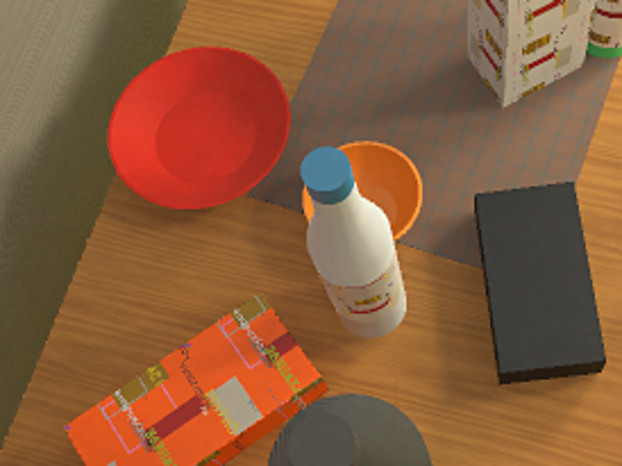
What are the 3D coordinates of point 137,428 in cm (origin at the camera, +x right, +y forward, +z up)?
(-13.6, 66.8, -15.4)

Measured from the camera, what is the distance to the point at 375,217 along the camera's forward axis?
0.574 m

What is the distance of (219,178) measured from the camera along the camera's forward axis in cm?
79.3

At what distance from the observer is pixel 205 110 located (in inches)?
32.55

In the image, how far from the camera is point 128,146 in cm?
81.1

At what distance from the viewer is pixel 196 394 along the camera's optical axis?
67.1cm

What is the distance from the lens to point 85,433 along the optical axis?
26.55 inches

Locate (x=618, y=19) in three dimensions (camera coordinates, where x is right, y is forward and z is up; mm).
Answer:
(265, 731, 183)

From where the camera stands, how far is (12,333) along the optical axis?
3.075ft

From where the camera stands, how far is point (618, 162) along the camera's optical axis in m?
0.733

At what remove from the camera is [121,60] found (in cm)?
104.7
